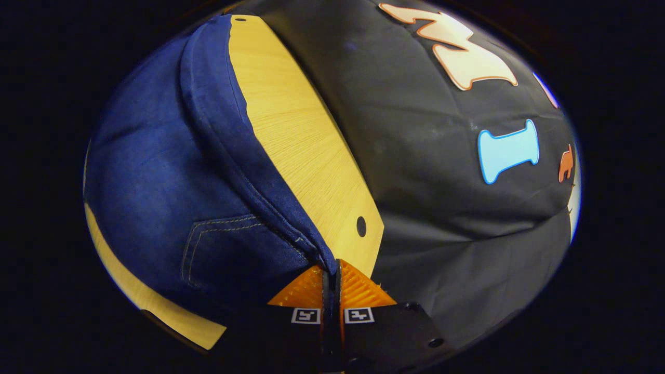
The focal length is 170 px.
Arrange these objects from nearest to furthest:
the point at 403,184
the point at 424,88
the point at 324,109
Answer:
the point at 424,88 < the point at 324,109 < the point at 403,184

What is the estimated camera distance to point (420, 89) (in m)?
0.30

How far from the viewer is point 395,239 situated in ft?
2.23

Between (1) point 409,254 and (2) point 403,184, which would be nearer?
(2) point 403,184

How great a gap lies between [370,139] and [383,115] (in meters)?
0.09

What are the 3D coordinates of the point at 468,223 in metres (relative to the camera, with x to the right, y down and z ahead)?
(0.533, 0.145, 0.485)

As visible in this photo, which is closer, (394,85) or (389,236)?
(394,85)

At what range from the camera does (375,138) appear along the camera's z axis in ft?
1.45

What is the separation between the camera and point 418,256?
0.64 metres

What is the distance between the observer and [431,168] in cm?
42.4

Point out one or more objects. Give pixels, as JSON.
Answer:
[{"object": "wooden table", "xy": [302, 146]}, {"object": "jeans", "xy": [156, 171]}]

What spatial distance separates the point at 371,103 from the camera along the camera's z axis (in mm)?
377

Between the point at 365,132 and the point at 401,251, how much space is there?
0.63 meters

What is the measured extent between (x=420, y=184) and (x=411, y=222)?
0.20 metres

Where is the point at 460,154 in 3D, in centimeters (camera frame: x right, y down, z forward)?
(35.7, -11.8, 35.6)

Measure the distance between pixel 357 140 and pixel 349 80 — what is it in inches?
8.14

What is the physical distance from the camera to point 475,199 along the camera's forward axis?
1.359 feet

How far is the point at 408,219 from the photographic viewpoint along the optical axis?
59.1cm
